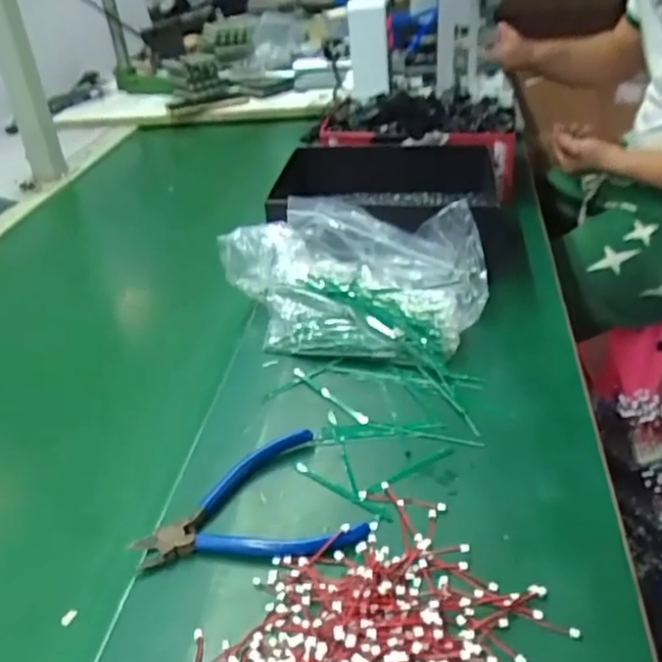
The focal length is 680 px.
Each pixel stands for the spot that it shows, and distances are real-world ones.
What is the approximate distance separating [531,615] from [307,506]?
15.6cm

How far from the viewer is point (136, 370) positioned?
1080mm

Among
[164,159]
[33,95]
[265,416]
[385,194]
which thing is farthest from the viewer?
[164,159]

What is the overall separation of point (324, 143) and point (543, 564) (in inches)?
24.87

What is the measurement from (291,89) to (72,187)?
458mm

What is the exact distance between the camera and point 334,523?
0.445 meters

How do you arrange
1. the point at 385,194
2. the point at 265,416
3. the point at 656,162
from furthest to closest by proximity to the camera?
the point at 656,162 → the point at 385,194 → the point at 265,416

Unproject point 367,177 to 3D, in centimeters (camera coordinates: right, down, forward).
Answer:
(4.4, -18.5, 82.2)

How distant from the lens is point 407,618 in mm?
369

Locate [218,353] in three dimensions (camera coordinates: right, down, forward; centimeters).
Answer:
(-18.5, 3.6, 112.7)

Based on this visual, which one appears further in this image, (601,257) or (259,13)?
(259,13)

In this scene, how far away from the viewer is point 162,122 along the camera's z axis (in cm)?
131.7

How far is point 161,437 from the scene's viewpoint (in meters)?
1.064

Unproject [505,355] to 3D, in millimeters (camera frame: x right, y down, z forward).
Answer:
(151, 22, 589)

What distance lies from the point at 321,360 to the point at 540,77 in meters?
1.153

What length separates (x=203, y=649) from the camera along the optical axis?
0.376m

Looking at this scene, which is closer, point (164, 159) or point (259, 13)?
point (164, 159)

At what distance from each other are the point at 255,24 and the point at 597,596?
4.319 ft

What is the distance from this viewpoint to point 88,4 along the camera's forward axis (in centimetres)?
149.4

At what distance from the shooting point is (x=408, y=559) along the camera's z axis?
0.411 metres

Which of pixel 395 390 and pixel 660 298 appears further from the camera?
pixel 660 298

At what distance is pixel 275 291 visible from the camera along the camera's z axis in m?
0.622

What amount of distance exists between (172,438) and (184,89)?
0.707 m
